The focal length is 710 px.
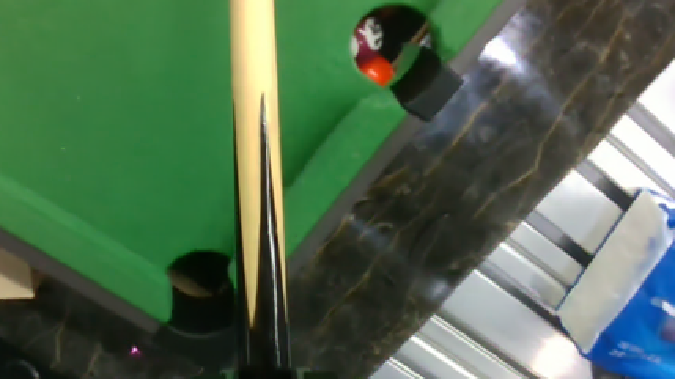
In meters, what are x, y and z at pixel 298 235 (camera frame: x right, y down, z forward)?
(-0.018, 0.020, 0.318)

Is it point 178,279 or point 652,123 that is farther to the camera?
point 652,123

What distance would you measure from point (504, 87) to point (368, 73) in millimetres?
96

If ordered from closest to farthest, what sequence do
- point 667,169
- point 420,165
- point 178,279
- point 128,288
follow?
point 128,288
point 178,279
point 420,165
point 667,169

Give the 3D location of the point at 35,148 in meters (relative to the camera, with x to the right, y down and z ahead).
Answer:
(-0.131, -0.018, 0.301)

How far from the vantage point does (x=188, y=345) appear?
0.33 m

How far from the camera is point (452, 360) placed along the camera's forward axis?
1.483 ft

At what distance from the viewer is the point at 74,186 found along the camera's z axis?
0.31 m

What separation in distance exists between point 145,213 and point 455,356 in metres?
0.23

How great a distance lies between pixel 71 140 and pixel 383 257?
18.9 centimetres

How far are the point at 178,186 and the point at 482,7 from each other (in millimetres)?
151

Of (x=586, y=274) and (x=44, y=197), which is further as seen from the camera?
(x=586, y=274)

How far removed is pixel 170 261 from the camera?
13.18 inches

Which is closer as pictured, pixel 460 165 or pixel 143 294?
pixel 143 294

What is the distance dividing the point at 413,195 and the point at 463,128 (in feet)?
0.15

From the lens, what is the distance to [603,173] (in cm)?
41.4

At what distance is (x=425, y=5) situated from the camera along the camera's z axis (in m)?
0.30

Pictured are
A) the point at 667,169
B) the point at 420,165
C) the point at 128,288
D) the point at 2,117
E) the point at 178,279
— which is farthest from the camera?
the point at 667,169

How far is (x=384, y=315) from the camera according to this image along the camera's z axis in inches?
16.85

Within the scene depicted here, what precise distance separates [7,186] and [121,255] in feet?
0.19

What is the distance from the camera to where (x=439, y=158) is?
39.2 centimetres

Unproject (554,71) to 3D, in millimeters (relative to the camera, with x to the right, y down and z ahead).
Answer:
(112, -61, 382)

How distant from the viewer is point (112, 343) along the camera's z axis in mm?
407
